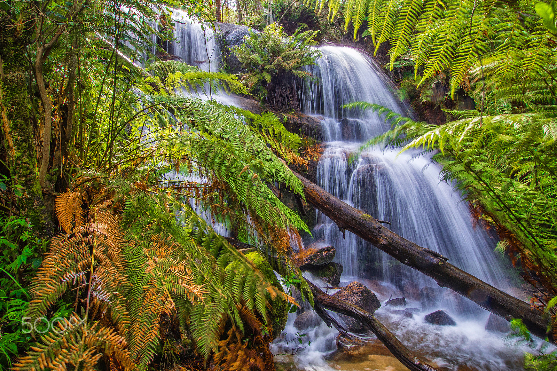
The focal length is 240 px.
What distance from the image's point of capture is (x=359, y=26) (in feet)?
3.80

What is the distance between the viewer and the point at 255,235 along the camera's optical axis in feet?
4.78

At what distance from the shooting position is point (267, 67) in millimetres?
6285

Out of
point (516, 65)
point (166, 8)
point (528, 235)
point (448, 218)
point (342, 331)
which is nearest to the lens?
point (516, 65)

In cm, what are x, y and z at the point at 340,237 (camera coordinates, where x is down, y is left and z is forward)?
(112, -134, 529)

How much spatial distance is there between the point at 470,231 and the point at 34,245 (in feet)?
19.7

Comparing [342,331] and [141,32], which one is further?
[342,331]

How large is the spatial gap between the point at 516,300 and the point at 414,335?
162 cm

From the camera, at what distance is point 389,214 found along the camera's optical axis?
17.5 feet

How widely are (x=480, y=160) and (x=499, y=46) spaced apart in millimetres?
1475

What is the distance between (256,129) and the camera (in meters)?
2.01

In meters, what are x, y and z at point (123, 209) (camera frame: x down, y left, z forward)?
(0.12, 0.78, 1.23)

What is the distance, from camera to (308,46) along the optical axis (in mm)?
7383

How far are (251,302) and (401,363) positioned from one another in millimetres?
2374

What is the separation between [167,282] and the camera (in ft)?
3.18

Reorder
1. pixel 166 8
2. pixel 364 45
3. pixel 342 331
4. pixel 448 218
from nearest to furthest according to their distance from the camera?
pixel 166 8
pixel 342 331
pixel 448 218
pixel 364 45

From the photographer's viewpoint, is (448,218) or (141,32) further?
(448,218)

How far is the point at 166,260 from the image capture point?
1024mm

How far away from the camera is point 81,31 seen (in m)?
1.27

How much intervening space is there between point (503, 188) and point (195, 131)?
6.80 feet

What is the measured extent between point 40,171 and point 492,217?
241cm

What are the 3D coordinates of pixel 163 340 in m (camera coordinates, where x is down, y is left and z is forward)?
(0.77, 0.57, 1.23)

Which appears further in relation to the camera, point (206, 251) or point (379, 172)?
point (379, 172)
